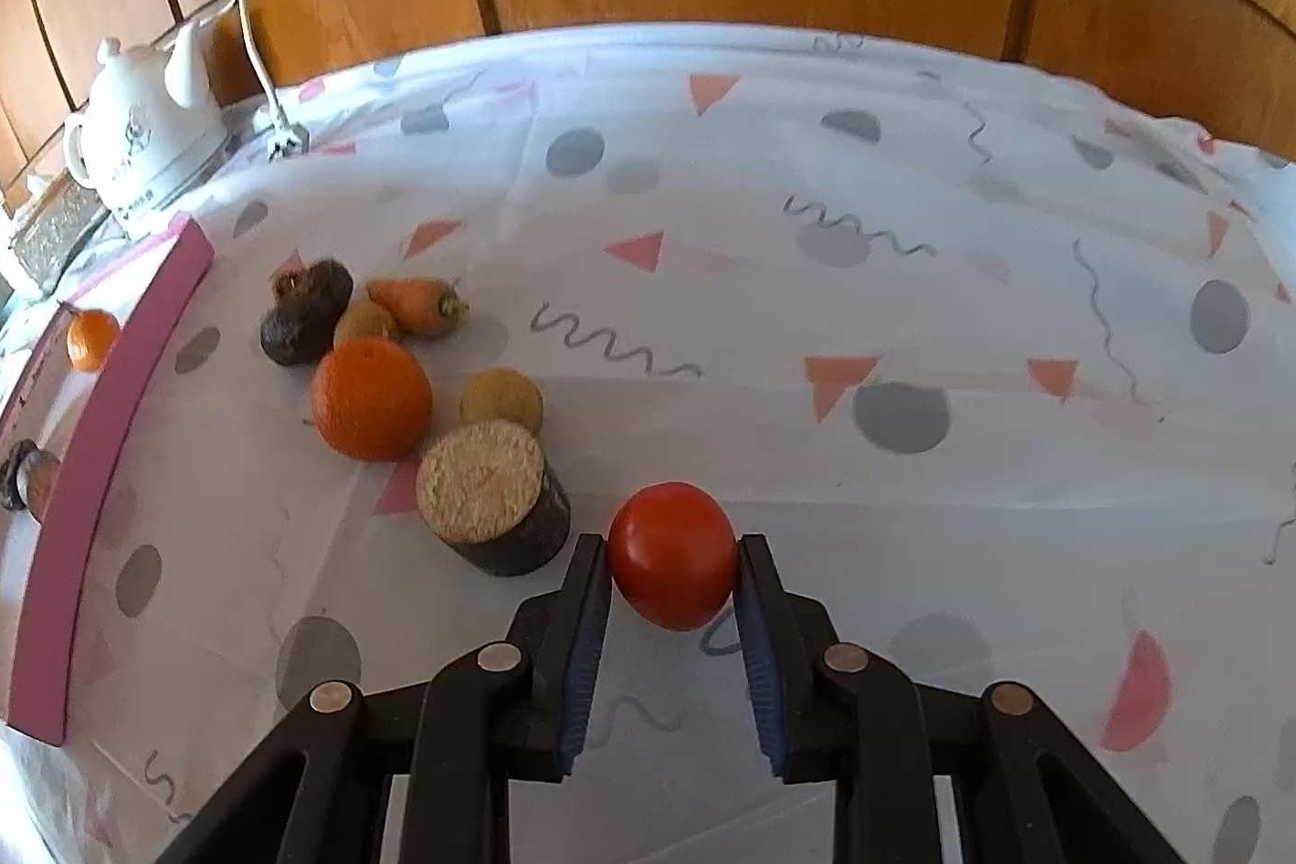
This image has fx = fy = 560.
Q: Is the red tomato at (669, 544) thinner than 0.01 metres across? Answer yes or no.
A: no
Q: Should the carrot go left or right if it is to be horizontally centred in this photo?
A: right
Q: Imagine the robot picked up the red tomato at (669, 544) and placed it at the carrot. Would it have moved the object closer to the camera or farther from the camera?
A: farther
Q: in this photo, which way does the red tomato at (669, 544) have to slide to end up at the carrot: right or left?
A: left
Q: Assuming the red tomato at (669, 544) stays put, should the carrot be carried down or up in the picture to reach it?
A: down
